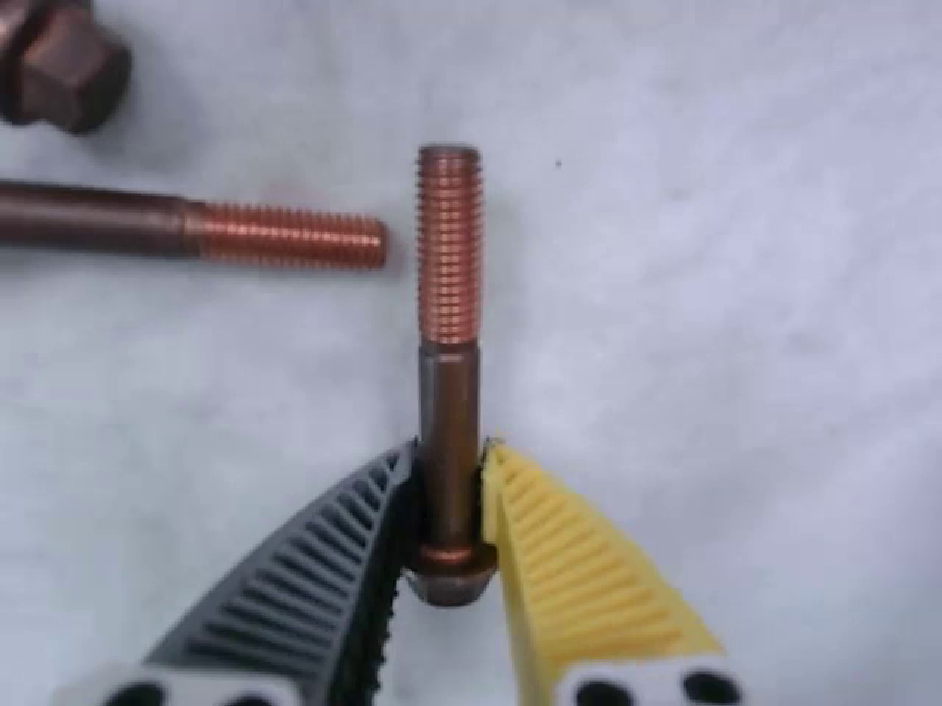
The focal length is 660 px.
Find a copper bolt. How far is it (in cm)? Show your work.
Location: (452, 567)
Edge pixels: (453, 146), (453, 605)
Apparent span = 605 - 146 = 459 px
Real span ≈ 7.9 cm
Depth = focal length × real span / apparent span = 660 × 7.9 / 459 = 11.4 cm
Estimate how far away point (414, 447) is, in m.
0.126
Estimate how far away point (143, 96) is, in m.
0.101
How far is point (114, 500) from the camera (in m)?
0.127
